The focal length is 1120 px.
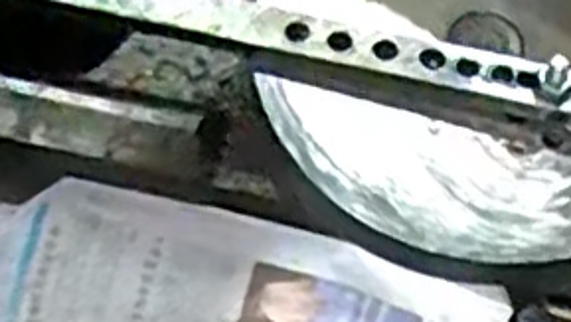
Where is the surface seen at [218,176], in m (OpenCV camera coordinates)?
(-0.028, 0.007, 0.465)

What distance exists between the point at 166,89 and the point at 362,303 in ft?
0.433

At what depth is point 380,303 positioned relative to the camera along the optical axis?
0.517m

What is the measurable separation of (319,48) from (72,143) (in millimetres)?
109

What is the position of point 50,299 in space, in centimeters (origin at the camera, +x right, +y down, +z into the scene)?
(-11.1, 6.5, 53.0)

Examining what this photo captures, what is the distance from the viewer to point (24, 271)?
53.1 cm

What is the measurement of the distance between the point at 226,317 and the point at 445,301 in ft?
0.342

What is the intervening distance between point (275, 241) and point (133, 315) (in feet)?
0.245

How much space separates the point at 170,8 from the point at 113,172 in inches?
2.90

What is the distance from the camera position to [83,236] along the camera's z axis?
1.742 ft

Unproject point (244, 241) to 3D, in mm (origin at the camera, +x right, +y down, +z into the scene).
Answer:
(-20, 38, 531)

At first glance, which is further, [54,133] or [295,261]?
[295,261]

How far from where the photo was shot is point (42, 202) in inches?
21.31

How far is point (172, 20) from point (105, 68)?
64 millimetres

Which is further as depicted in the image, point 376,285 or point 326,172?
point 376,285

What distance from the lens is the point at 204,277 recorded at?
1.709 ft

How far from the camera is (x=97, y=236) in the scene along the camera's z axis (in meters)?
0.530

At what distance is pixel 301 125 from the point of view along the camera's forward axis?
440 millimetres

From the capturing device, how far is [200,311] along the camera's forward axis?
0.513 metres

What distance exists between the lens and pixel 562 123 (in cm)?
43.5
